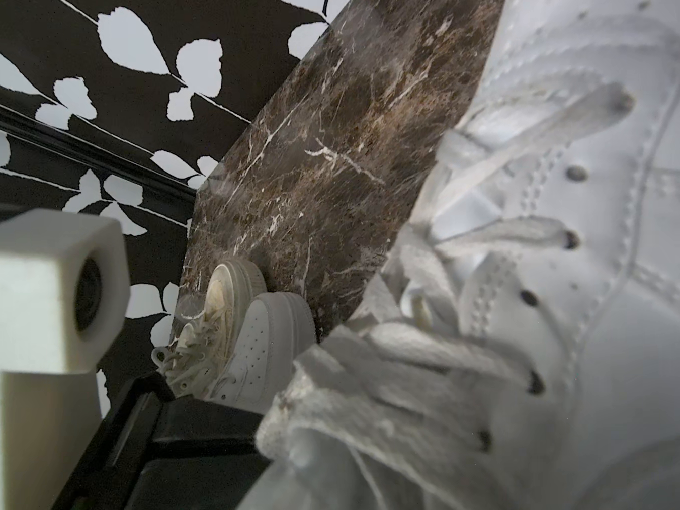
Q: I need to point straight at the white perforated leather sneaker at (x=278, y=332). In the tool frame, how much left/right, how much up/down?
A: 4.8 centimetres left, 7.6 centimetres down
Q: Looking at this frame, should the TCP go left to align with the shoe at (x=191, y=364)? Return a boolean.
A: true
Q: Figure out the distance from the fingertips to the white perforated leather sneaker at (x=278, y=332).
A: around 20.0 centimetres
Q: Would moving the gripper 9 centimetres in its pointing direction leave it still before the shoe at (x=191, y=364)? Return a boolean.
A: true
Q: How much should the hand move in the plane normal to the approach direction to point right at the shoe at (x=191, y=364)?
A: 15.0 centimetres left, 14.1 centimetres down
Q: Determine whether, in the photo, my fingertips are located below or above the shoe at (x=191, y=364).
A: below
